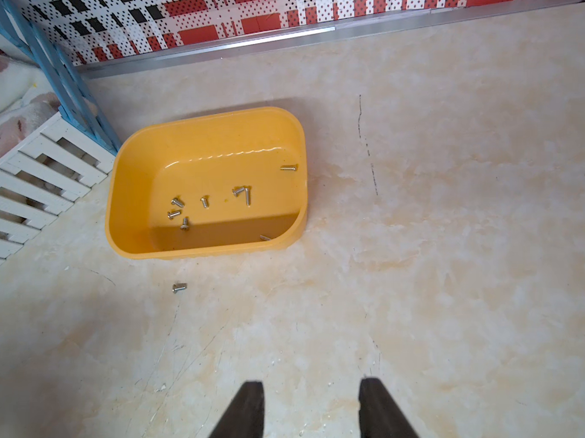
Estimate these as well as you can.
(1) Could you estimate how far the storage box seen at (129, 201) is from the camera? Tell me briefly.
Solution: Close to 375 millimetres.
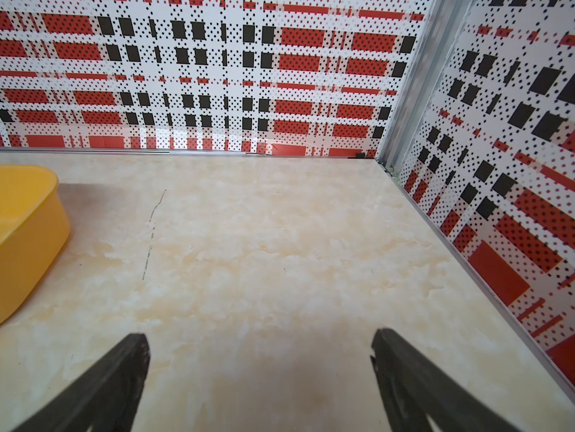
(2) Could you estimate how far the yellow storage box seen at (3, 299) is from the camera? Tell me briefly.
Solution: Close to 189 millimetres.
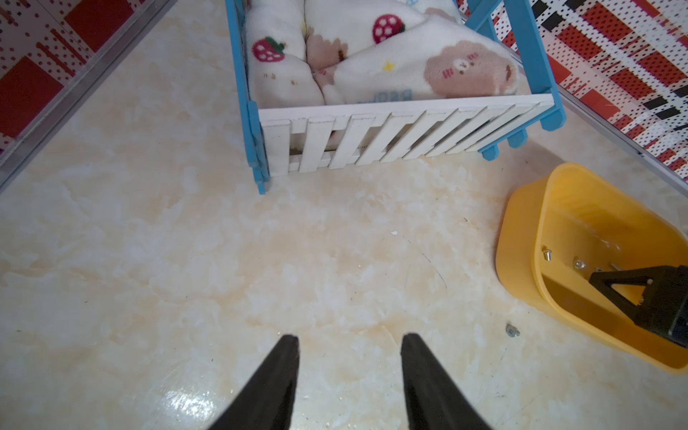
(3) Could you estimate how far the single screw seen at (512, 330) is from the camera? Tell me briefly.
Solution: Close to 294 millimetres.
